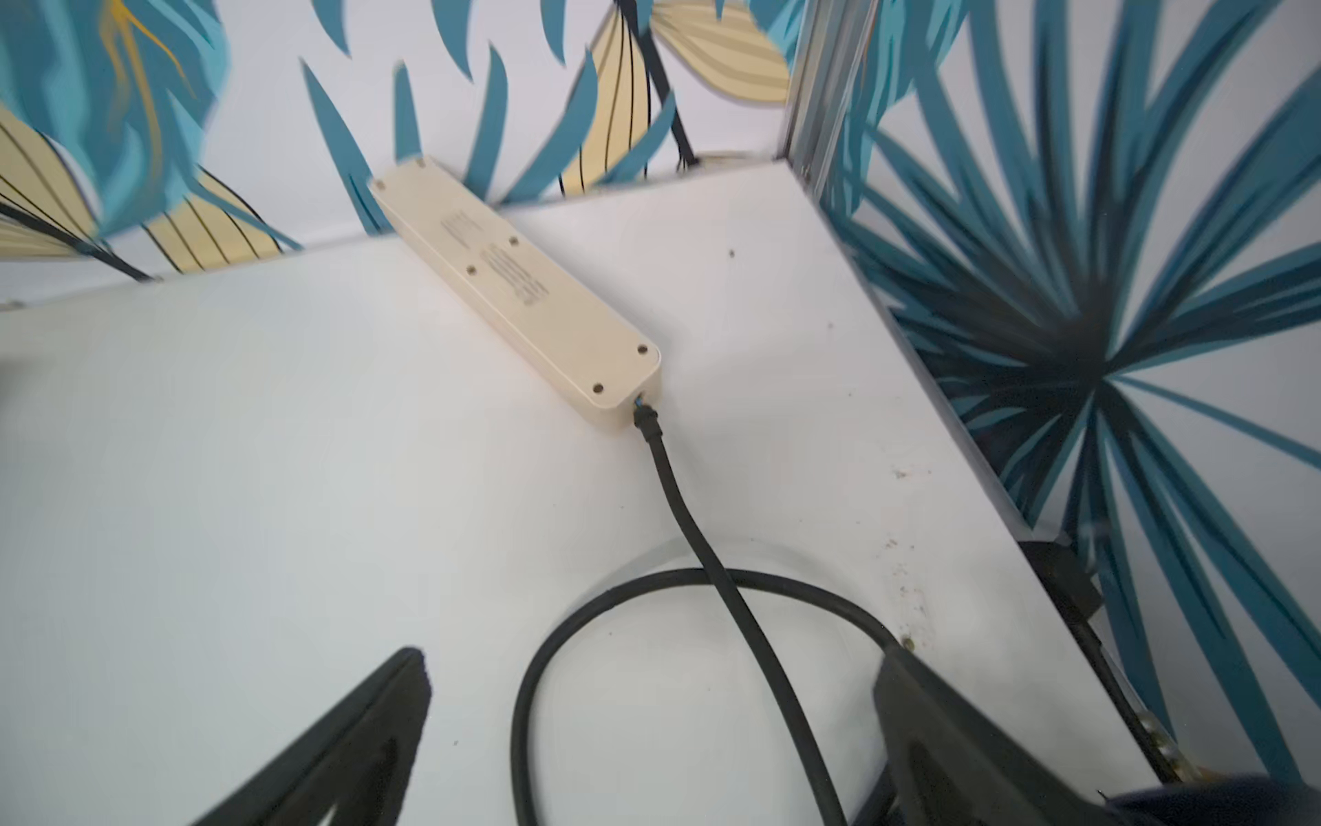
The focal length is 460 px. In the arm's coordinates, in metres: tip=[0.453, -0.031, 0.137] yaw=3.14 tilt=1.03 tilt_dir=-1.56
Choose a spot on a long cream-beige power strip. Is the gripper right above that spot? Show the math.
Long cream-beige power strip: at (514, 284)
Spot straight below the gripper: (657, 700)
Offset right in the picture: about -0.084 m
Offset up in the picture: about 0.198 m
Picture right, in the arm's axes = (cos(yaw), sin(yaw)) = (cos(3.14), sin(3.14)) = (-1.000, 0.002)
Picture up, in the arm's axes = (-sin(yaw), cos(yaw)) = (-0.002, -1.000)
Move = offset right * picture right + offset up * picture up = -0.084 * (-1.000, 0.002) + 0.198 * (-0.002, -1.000) = (0.084, -0.198) m
Target = tip + move = (0.453, -0.031) + (0.084, -0.198) = (0.537, -0.229) m
Length of the move = sqrt(0.084^2 + (-0.198)^2) = 0.215 m
Lined up (within 0.02 m)? 0.215 >= 0.02, so no
